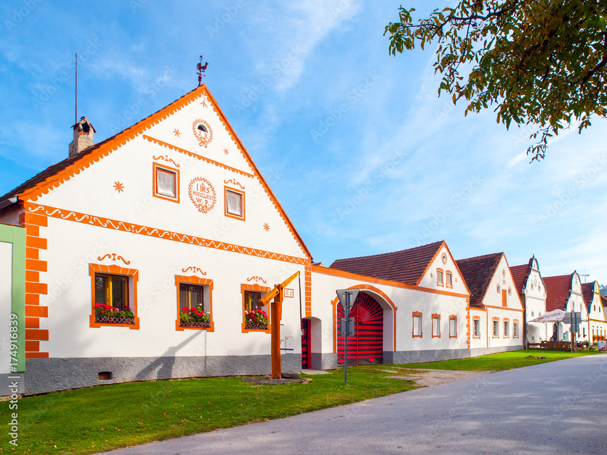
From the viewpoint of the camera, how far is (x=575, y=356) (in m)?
31.2

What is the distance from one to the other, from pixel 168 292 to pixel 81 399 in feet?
15.2

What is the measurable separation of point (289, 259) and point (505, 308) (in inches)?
1024

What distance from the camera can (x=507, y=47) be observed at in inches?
279

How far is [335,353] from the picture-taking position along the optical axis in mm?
21500

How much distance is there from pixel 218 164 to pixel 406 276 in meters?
15.2

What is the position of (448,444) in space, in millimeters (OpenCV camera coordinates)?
(1999, 2992, 6938)

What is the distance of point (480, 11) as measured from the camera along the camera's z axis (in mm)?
7477

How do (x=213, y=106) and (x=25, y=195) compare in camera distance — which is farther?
(x=213, y=106)

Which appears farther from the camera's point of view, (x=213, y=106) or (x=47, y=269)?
(x=213, y=106)

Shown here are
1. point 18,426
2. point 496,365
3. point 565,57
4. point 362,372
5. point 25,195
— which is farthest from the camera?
point 496,365

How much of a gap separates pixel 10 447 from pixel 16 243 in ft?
18.9

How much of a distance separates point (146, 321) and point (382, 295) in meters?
13.0

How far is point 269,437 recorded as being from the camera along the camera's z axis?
7.73 metres

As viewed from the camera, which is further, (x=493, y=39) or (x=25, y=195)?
(x=25, y=195)

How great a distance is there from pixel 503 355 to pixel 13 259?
1201 inches

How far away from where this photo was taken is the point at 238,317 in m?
17.2

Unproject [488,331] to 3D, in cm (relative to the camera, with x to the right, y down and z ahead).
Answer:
(1334, 749, 3631)

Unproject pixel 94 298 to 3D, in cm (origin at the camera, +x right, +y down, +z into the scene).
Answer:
(-546, 186, 1317)

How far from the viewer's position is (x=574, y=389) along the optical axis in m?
13.0

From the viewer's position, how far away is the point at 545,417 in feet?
29.3

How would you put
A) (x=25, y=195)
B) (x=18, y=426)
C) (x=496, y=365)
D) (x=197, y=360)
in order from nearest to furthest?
(x=18, y=426) → (x=25, y=195) → (x=197, y=360) → (x=496, y=365)

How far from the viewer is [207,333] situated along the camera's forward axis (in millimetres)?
16078
